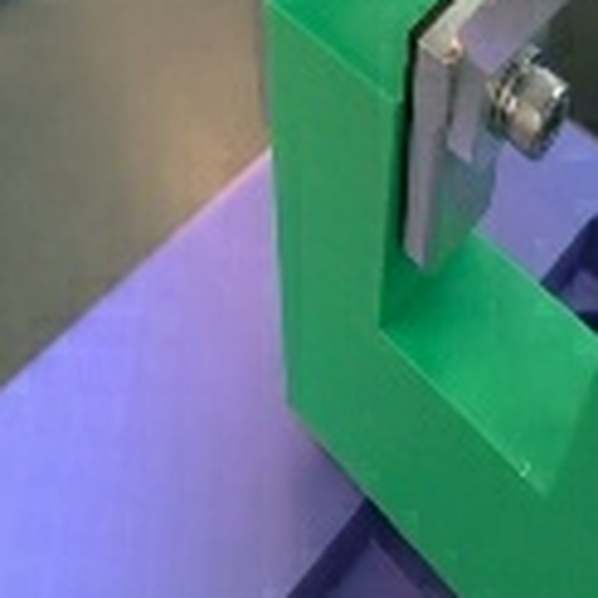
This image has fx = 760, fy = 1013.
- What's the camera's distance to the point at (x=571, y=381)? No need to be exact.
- About 151 millimetres
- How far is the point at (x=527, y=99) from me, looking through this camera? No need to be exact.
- About 112 millimetres
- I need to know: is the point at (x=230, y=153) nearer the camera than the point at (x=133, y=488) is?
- No
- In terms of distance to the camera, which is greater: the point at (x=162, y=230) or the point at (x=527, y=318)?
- The point at (x=162, y=230)
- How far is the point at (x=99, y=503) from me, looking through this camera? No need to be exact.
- About 211 millimetres
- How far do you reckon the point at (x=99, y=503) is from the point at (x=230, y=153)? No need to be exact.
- About 174 millimetres
